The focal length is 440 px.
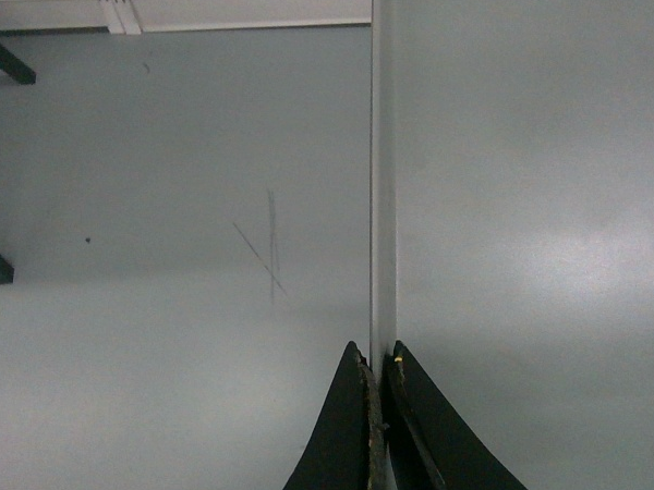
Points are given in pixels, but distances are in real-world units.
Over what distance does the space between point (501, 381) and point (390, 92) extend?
0.086 metres

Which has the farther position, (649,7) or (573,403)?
(649,7)

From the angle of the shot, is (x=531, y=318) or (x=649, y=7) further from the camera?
(x=649, y=7)

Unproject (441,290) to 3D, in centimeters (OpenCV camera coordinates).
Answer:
(2.9, 1.2, 11.2)

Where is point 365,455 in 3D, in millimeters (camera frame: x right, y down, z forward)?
(6, 34, 69)

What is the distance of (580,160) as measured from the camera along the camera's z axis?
0.122 m

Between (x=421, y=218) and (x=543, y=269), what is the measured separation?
3.4cm

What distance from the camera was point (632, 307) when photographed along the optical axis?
0.113m

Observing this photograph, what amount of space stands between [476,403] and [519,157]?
0.221 feet

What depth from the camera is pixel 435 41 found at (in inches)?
5.21

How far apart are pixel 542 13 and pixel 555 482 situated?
0.134m

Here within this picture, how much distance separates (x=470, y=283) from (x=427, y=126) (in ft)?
0.153

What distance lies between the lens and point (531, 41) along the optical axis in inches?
5.22

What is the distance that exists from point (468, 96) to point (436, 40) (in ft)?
0.066

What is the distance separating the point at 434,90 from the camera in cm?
12.9

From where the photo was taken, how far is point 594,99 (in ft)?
0.420

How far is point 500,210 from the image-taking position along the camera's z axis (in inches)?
4.59

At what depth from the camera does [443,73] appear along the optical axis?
0.427ft

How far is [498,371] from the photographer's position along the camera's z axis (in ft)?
0.348

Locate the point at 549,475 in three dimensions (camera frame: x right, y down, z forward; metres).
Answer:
(0.053, 0.055, 0.101)

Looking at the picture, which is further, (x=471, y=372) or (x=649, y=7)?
(x=649, y=7)
